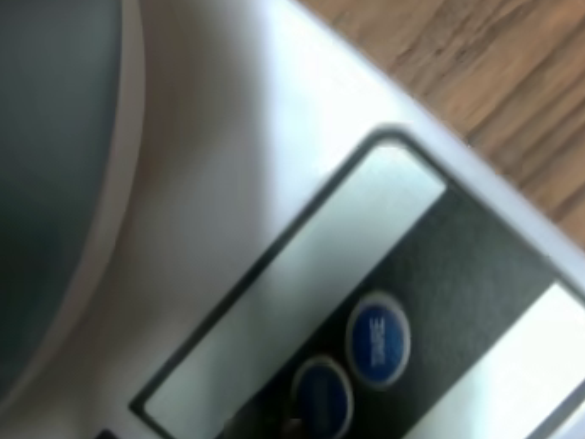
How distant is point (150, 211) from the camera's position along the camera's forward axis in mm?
96

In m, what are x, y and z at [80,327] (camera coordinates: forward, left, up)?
(0.097, 0.038, -0.019)

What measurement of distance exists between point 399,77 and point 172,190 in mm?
53

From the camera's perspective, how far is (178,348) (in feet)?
0.313

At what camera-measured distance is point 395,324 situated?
0.303 ft

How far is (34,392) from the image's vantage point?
0.098 meters

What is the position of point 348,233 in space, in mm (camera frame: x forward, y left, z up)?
(93, -9, -2)

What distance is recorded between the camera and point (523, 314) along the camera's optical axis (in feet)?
0.299

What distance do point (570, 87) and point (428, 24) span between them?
1.20 inches

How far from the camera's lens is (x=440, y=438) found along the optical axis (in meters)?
0.093

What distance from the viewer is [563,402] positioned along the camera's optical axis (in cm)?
9.1

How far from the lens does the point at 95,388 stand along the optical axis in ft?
0.317

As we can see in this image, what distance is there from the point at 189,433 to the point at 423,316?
4.6cm

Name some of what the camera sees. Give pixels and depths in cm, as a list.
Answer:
- blue button (323, 395): 9.4 cm
- scale (501, 285): 9.1 cm

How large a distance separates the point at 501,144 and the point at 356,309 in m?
0.046
